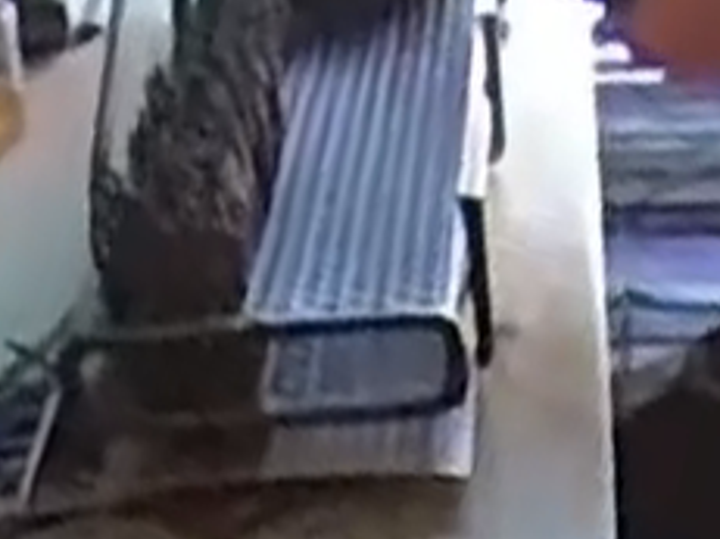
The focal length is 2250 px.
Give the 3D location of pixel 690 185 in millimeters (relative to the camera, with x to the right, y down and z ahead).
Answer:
(337, -86, 2307)

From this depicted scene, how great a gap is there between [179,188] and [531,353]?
0.165m

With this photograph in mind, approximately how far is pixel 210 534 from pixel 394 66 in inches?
10.11

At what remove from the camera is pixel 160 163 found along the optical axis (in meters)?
0.890

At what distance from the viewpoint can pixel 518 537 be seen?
832 mm

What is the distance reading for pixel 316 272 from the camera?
0.859 m

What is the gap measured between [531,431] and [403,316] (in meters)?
0.083

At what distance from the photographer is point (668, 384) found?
42.66 inches

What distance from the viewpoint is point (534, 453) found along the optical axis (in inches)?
34.20

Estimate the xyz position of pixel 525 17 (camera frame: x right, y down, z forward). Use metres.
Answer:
(0.094, -0.144, 1.292)

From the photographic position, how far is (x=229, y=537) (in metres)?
0.833

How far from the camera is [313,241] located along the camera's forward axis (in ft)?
2.850

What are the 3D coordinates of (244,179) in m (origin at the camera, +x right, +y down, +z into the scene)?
(-0.045, -0.035, 0.869)

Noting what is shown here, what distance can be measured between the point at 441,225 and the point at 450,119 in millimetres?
108

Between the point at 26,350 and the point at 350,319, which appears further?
the point at 26,350

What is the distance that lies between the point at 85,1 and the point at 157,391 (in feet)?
1.644

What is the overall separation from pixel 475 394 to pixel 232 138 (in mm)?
140

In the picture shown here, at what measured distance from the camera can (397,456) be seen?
853mm

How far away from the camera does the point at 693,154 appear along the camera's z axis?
224.4 cm
